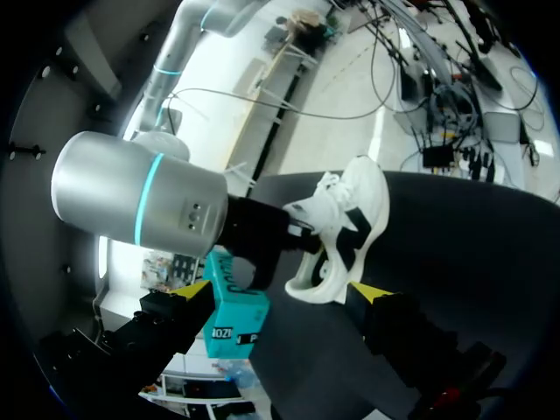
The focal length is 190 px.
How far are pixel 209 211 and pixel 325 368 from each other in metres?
0.385

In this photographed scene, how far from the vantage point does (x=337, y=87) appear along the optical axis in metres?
1.943

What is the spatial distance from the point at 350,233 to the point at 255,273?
165mm

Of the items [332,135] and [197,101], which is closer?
[332,135]

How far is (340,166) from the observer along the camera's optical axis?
1.578 metres

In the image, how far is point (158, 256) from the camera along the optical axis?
2710mm

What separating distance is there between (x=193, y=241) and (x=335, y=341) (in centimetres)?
33.0

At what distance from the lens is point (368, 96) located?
141.8cm

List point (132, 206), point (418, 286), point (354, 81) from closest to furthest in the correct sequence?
point (132, 206), point (418, 286), point (354, 81)

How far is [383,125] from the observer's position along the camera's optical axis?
1.205 m

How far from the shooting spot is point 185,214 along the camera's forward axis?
0.139m

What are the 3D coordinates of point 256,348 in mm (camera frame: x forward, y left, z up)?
(514, 83, -464)

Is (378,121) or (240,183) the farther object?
(240,183)

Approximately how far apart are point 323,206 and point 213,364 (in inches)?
102.07

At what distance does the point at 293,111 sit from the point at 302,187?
2.713m

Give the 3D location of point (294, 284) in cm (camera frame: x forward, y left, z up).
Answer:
(30.7, -2.4, -12.3)

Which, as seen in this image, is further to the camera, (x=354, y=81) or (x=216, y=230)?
(x=354, y=81)

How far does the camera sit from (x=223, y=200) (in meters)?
0.162

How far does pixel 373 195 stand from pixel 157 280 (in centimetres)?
372.2

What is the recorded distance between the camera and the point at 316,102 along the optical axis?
232.9 cm

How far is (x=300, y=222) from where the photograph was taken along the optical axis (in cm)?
23.0

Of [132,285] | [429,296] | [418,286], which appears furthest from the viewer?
[132,285]

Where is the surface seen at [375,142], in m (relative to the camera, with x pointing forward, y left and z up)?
(1.265, -0.764, 0.582)
